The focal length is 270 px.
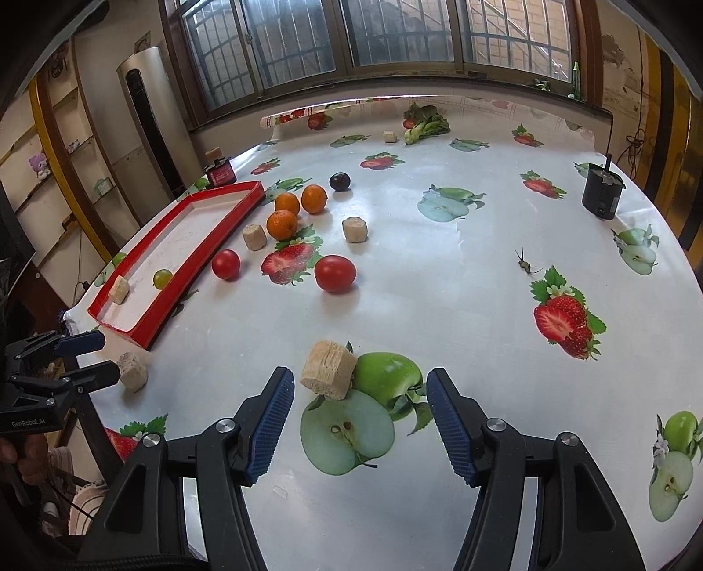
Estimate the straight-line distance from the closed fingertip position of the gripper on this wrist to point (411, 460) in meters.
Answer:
0.06

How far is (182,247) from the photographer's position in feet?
1.12

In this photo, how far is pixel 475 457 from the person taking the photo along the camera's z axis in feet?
0.22

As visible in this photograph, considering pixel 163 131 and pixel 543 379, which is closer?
pixel 543 379

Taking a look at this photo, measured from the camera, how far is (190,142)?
1.50 metres

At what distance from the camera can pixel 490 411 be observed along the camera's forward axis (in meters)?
0.14

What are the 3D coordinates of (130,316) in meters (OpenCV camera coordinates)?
(-0.300, 0.018, 0.262)

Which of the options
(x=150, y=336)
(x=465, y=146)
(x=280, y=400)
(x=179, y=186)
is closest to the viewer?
(x=280, y=400)

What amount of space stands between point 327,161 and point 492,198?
1.007 feet

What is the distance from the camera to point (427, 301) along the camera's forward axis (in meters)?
0.21

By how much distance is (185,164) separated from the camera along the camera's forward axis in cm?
152.5

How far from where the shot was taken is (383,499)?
12.2cm

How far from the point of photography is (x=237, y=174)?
1.738ft

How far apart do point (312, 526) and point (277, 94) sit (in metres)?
1.89

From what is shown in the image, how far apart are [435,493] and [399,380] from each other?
0.253ft

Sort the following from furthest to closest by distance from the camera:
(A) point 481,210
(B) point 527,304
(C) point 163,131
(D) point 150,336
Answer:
(C) point 163,131 → (A) point 481,210 → (D) point 150,336 → (B) point 527,304

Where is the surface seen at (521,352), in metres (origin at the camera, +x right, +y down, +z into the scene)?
(0.114, 0.035, 0.164)

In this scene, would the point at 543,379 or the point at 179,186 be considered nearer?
the point at 543,379

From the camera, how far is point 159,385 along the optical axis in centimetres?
19.1

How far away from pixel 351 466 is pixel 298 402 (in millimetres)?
56

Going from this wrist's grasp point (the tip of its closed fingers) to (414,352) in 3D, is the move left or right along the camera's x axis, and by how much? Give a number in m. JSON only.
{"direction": "right", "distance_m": 0.037}

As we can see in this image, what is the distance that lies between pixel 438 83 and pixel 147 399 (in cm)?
145.4

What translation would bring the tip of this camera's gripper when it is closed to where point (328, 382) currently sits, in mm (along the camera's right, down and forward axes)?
(-18, 10, 24)

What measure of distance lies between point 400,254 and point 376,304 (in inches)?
2.50

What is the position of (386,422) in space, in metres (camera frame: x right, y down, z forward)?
(0.017, 0.073, 0.152)

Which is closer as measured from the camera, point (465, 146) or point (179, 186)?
point (465, 146)

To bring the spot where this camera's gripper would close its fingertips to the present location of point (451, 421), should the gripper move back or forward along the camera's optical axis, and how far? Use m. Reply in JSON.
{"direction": "back", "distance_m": 0.044}
